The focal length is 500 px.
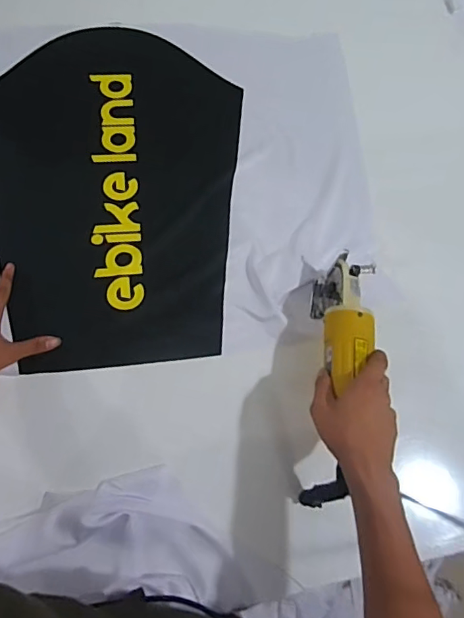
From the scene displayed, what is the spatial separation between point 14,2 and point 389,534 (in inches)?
43.09

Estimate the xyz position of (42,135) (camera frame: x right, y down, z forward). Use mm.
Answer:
(-297, -272, 714)

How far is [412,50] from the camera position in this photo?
96.7 cm

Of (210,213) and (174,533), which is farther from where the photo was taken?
(210,213)

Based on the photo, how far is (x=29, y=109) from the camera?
71.7cm

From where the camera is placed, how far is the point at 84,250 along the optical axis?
684 mm

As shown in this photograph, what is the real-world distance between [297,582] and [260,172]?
54.9cm

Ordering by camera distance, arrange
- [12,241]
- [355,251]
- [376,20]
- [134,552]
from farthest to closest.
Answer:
[376,20] → [355,251] → [12,241] → [134,552]

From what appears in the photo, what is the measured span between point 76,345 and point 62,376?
44 millimetres

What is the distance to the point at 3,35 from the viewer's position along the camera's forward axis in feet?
2.53

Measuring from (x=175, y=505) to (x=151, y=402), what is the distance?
0.12 metres

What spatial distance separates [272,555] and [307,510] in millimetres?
67

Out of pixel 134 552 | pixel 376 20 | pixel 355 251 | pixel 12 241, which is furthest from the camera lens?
pixel 376 20

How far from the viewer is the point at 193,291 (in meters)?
0.70

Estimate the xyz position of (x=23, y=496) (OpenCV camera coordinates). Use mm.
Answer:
(-258, 224, 610)

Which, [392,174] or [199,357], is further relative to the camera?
[392,174]

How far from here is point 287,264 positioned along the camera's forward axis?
729 millimetres

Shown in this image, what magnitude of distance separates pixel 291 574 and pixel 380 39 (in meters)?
0.95

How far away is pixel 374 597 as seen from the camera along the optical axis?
507 mm

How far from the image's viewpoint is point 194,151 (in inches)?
29.84

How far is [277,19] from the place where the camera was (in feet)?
3.36

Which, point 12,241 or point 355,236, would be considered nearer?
point 12,241

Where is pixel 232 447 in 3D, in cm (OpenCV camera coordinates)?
(-0.5, 17.1, 66.6)
